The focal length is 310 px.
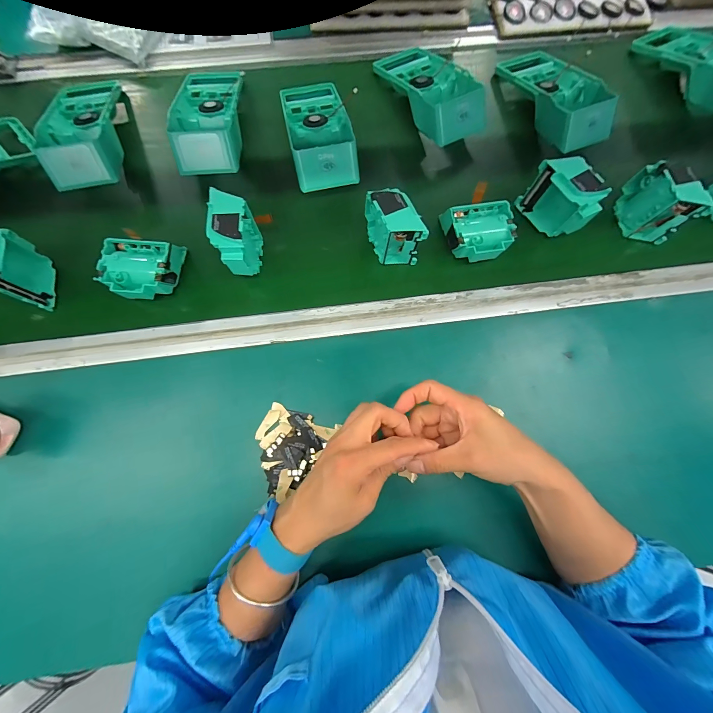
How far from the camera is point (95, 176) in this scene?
1.303ft

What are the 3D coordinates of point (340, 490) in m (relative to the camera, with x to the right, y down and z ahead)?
(-0.012, 0.104, 0.242)

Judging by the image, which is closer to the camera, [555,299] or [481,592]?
[481,592]

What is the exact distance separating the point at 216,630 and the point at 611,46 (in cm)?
90.8

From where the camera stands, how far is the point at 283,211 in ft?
1.347

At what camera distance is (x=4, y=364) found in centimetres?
37.0

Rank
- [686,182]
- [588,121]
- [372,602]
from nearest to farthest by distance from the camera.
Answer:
[372,602]
[686,182]
[588,121]

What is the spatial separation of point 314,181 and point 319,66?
0.225 m

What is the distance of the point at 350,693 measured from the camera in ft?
0.572

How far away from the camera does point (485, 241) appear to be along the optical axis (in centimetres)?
37.7

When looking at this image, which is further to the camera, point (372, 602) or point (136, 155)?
point (136, 155)

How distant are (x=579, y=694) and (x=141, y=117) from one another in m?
0.748

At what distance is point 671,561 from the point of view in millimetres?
266

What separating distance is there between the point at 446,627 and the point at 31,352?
50.8 cm

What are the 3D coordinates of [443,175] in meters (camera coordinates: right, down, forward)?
(0.123, -0.255, 0.441)

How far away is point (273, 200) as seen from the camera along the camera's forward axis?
0.414 meters

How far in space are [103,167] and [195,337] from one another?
253 mm

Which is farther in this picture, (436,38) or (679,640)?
(436,38)

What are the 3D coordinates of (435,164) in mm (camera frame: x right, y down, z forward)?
(113, -273, 443)

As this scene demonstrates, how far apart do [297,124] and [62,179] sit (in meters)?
0.302

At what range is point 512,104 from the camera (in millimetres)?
465

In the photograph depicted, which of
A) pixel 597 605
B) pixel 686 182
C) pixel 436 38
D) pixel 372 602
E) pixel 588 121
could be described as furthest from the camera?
pixel 436 38

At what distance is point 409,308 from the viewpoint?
38.5 cm
